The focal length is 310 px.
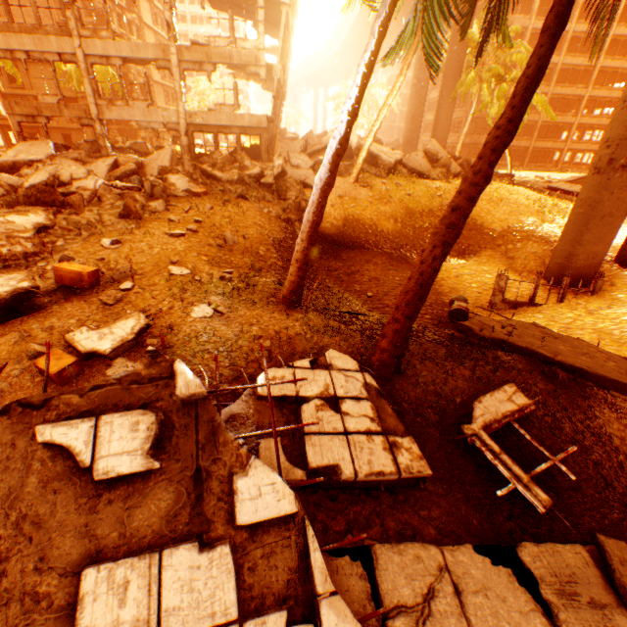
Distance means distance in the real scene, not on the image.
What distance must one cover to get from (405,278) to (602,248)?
752 cm

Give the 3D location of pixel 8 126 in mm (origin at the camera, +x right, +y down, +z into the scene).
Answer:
(-36534, -22343, 37531)

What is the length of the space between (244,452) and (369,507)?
195 cm

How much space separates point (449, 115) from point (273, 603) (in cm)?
3777

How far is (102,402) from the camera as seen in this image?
116 inches

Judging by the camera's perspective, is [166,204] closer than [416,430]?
No

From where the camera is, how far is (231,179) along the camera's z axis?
47.4 feet

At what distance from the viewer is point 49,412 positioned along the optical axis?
2855 millimetres

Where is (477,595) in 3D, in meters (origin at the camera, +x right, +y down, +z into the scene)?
(1.63, 2.80, 3.12)

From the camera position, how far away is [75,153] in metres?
19.1

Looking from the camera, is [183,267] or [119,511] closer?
[119,511]

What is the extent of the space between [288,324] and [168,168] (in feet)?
41.8

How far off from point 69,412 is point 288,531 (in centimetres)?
224

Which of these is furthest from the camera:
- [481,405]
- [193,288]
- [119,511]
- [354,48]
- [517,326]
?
[354,48]

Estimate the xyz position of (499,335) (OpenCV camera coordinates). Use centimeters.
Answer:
(446, 53, 754)

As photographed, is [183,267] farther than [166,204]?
No

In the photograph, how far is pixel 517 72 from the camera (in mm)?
23188

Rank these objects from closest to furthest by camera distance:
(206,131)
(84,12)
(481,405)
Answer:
(481,405) < (206,131) < (84,12)

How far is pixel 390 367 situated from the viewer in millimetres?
5473

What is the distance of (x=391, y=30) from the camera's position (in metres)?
44.1

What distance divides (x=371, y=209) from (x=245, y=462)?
16.1m

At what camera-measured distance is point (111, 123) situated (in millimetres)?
43031

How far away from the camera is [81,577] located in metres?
2.30
